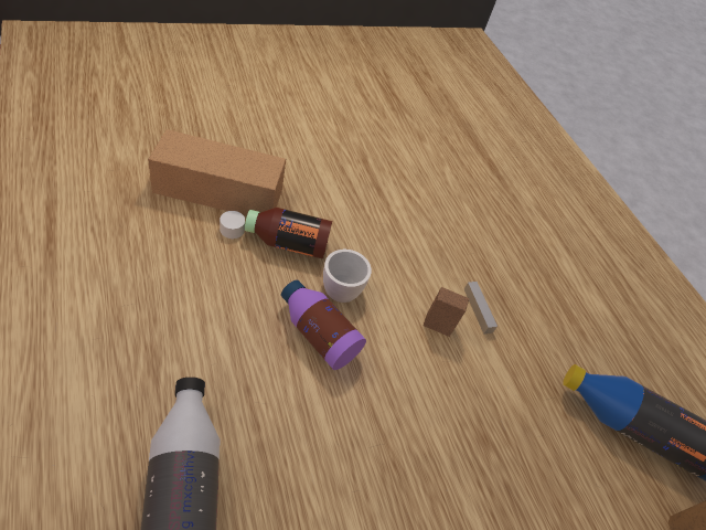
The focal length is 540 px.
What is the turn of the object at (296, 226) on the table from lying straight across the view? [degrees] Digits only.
9

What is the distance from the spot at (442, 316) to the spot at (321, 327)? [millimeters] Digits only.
163

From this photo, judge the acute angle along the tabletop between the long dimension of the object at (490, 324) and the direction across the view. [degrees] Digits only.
76

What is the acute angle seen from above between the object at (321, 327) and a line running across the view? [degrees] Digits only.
48

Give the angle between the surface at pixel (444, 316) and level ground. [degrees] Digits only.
90

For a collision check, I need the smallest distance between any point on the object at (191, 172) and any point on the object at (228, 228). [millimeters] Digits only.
15

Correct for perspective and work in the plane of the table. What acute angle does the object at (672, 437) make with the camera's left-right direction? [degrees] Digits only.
29

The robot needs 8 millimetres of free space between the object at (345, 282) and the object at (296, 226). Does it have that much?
Yes.

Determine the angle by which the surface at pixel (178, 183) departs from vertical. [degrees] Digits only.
0

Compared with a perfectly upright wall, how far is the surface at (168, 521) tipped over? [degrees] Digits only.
77

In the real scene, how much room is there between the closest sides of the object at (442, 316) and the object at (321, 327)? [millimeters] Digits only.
98

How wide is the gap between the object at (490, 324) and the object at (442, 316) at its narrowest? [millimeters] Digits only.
38

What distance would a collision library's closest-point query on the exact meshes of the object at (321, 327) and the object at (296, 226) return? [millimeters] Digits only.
56

